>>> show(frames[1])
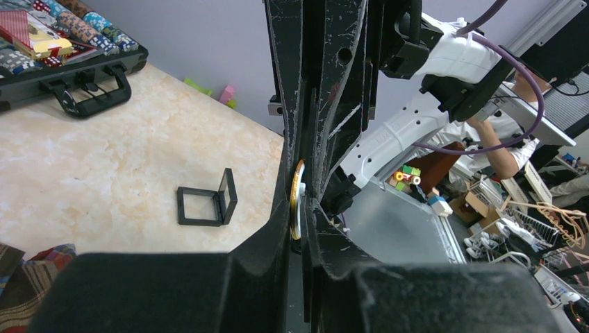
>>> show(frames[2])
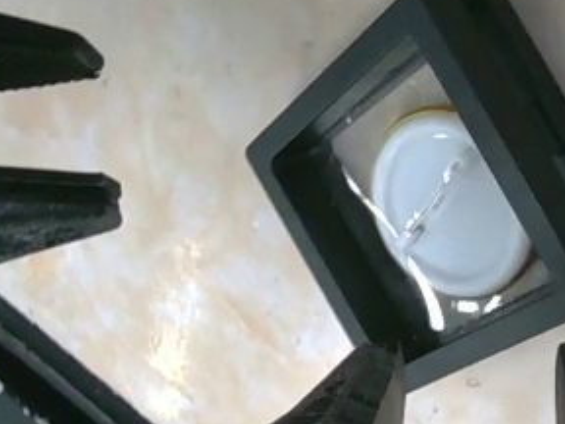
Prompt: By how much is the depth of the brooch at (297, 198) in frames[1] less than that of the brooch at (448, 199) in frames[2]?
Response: 32 millimeters.

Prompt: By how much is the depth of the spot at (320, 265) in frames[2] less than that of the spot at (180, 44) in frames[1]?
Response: 530 millimeters.

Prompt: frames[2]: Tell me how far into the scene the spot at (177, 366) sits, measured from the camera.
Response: 285 millimeters.

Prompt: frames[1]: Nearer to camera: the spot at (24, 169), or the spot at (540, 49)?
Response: The spot at (24, 169).

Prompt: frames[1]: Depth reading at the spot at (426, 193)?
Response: 1031 millimeters.

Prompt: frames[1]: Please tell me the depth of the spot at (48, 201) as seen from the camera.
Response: 385 millimeters.

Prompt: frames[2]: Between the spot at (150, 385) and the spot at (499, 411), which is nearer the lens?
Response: The spot at (499, 411).

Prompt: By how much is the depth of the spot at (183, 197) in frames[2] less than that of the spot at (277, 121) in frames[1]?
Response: 600 millimeters.

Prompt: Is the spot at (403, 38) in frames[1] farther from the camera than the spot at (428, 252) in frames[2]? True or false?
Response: True.

